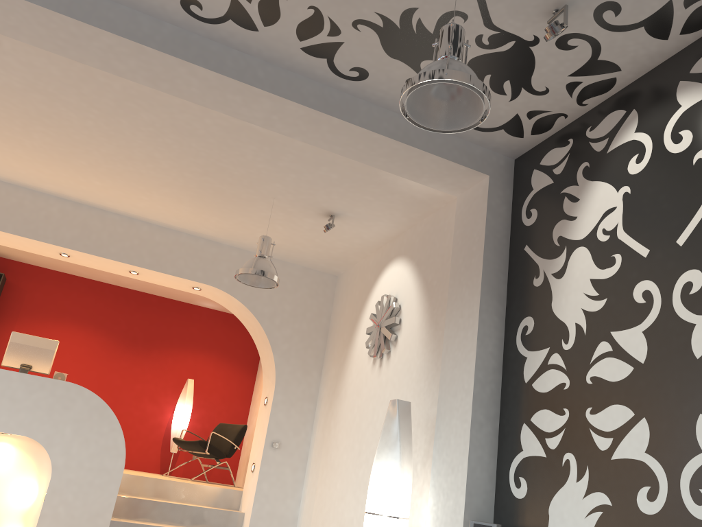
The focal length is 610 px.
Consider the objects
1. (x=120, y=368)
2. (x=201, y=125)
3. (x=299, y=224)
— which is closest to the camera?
(x=201, y=125)

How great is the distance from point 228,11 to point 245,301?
12.5 feet

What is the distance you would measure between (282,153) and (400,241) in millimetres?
1597

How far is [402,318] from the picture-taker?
17.3 feet

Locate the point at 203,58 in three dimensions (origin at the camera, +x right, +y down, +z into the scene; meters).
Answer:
(-0.85, -1.19, 3.52)

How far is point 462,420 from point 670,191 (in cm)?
173

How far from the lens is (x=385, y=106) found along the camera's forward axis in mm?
3935

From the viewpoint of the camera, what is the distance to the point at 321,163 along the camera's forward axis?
475cm

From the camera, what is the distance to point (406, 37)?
3.32 metres

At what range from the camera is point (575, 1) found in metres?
2.92

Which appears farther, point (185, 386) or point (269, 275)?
point (185, 386)

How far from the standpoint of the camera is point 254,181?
17.1 ft

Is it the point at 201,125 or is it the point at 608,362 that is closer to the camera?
the point at 608,362

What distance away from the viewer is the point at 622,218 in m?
3.18

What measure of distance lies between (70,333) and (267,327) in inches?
143

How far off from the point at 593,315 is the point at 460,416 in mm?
1032

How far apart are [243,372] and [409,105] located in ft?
24.6

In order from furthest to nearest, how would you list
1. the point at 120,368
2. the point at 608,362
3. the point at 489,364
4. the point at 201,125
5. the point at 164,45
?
the point at 120,368 > the point at 201,125 > the point at 489,364 > the point at 164,45 > the point at 608,362

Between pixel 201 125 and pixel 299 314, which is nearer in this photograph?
pixel 201 125

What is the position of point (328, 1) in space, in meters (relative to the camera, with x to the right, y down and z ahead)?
(-0.12, -1.36, 3.16)

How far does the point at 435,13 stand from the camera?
10.3ft

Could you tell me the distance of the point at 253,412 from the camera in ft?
29.7

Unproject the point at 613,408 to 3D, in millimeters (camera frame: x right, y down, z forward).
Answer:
(1250, 691, 2897)
